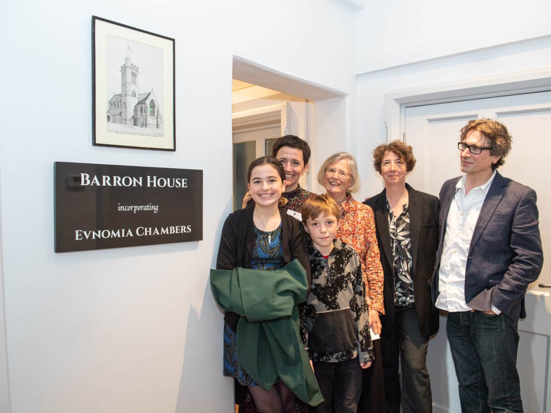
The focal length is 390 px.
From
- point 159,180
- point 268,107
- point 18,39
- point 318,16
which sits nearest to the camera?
point 18,39

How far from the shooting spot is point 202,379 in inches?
65.7

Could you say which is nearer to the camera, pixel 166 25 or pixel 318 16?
pixel 166 25

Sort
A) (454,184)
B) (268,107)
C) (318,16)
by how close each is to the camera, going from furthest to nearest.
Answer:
1. (268,107)
2. (318,16)
3. (454,184)

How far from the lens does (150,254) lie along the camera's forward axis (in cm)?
149

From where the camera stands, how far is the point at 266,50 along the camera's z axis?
1.92 m

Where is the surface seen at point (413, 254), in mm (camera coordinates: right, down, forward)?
(652, 227, 1826)

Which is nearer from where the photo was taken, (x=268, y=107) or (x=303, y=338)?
(x=303, y=338)

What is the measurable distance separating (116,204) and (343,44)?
1770 millimetres

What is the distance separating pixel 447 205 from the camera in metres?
1.81

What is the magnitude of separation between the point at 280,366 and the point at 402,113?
5.61ft

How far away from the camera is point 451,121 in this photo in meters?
2.25

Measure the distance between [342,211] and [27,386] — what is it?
1347 millimetres

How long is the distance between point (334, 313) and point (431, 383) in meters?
1.17

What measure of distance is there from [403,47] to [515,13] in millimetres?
592

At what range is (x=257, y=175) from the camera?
1554 millimetres

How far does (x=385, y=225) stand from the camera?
1.87m

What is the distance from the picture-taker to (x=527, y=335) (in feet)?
6.62

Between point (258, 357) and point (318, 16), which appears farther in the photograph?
point (318, 16)

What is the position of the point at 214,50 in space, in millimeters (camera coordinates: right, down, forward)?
(-263, -672, 1678)

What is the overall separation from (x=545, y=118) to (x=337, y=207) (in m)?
1.24

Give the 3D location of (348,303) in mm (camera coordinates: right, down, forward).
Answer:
(307, 405, 1616)

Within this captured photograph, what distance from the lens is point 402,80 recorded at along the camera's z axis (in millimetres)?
2352
